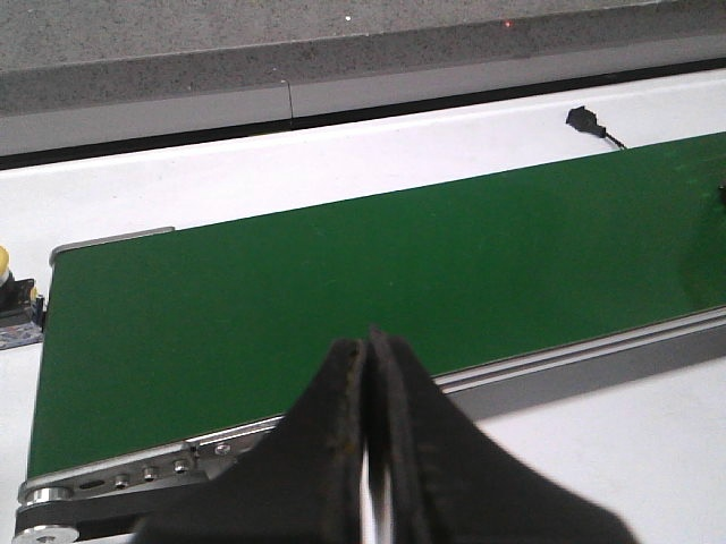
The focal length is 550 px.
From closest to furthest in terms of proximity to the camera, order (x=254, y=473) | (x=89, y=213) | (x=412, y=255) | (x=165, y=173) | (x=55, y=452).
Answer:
(x=254, y=473) < (x=55, y=452) < (x=412, y=255) < (x=89, y=213) < (x=165, y=173)

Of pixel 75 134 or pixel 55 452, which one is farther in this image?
pixel 75 134

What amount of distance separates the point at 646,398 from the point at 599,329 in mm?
84

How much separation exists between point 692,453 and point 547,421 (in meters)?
0.087

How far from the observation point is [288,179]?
20.27 inches

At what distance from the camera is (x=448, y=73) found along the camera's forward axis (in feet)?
1.842

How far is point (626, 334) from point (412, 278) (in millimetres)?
129

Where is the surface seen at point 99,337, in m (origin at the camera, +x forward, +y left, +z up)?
(0.321, 0.152, -0.052)

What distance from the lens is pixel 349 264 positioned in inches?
14.10

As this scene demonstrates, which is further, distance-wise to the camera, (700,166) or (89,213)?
(89,213)

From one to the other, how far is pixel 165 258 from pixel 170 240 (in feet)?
0.051

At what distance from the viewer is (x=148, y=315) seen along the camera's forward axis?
13.02 inches

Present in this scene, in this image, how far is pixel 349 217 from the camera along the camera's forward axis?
38.6cm

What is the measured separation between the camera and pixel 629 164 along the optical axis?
1.380 ft

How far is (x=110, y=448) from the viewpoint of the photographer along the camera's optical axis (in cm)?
27.7

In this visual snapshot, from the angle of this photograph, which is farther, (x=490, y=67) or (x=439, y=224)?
(x=490, y=67)

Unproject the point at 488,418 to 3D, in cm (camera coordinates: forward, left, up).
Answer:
(36.1, -8.0, -11.1)

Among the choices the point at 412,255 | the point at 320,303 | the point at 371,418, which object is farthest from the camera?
the point at 412,255

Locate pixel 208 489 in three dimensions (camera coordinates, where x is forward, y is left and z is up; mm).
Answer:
(63, 18, -27)

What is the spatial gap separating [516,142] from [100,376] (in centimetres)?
42.4

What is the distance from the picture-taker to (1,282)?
1.166ft

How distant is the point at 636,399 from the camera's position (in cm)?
36.9

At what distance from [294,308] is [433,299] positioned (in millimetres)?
85
